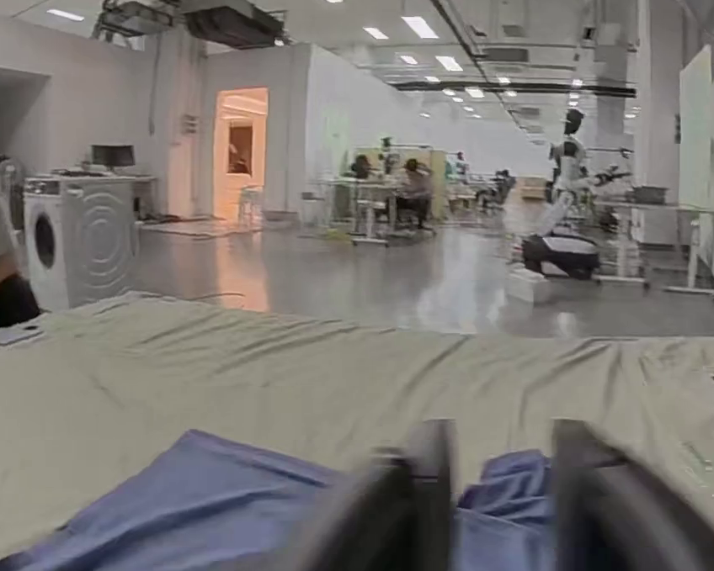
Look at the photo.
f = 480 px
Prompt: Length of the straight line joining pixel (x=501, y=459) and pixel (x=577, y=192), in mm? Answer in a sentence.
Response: Pixel (x=577, y=192) lies at a distance from pixel (x=501, y=459) of about 3774 millimeters.

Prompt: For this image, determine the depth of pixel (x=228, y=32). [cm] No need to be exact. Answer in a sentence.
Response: Pixel (x=228, y=32) has a depth from the camera of 697 centimeters.

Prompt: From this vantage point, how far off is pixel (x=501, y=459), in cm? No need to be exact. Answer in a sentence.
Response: The estimated depth of pixel (x=501, y=459) from the camera is 64 centimeters.

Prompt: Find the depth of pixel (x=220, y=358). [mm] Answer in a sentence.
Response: Relative to the camera, pixel (x=220, y=358) sits at a depth of 1068 millimeters.

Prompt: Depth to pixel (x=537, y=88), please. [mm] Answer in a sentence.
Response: The estimated depth of pixel (x=537, y=88) from the camera is 6982 millimeters.

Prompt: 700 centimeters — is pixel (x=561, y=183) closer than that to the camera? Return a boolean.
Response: True

